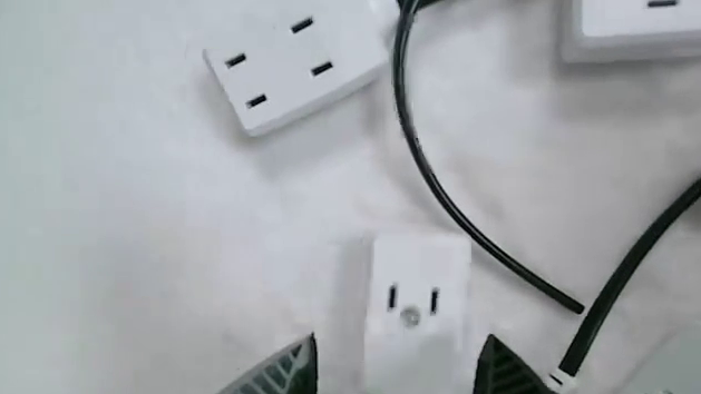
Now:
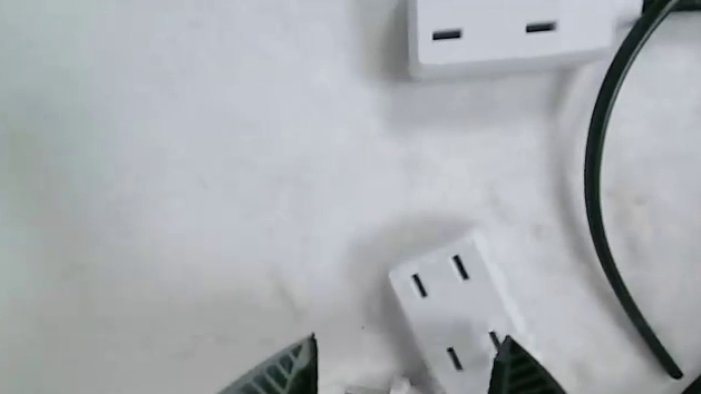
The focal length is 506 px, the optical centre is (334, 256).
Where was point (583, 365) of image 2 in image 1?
[484, 324]
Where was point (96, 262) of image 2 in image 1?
[69, 347]
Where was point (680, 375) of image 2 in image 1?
[582, 309]
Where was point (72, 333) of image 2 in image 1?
out of view
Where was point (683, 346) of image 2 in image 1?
[571, 280]
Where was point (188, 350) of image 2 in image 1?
out of view
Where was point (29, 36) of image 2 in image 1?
out of view
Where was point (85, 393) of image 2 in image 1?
out of view
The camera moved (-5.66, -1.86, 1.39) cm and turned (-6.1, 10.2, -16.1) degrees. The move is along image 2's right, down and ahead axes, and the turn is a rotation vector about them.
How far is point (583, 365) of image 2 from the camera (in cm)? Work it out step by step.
In image 1: (484, 324)
Lens distortion: small
With the camera's turn undone = (484, 324) rotated by (6.1, -10.2, 16.1) degrees = (374, 294)
Disparity in x = 374 − 583 = -209 px
Pixels from centre = 374 − 334 = 40 px
Depth = (focal length × move right − pixels from centre × move ahead) ÷ disparity = (506 × (-5.66) − 40 × 1.39) ÷ (-209) = (-2863.96 − 55.6) ÷ (-209) = -2919.56 ÷ (-209) = 14.0 cm
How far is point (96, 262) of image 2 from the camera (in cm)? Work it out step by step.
In image 1: (69, 347)
Lens distortion: small
With the camera's turn undone = (69, 347) rotated by (6.1, -10.2, 16.1) degrees = (-66, 201)
Disparity in x = -66 − 96 = -162 px
Pixels from centre = -66 − 334 = -400 px
Depth = (focal length × move right − pixels from centre × move ahead) ÷ disparity = (506 × (-5.66) − (-400) × 1.39) ÷ (-162) = (-2863.96 − (-556)) ÷ (-162) = -2307.96 ÷ (-162) = 14.2 cm
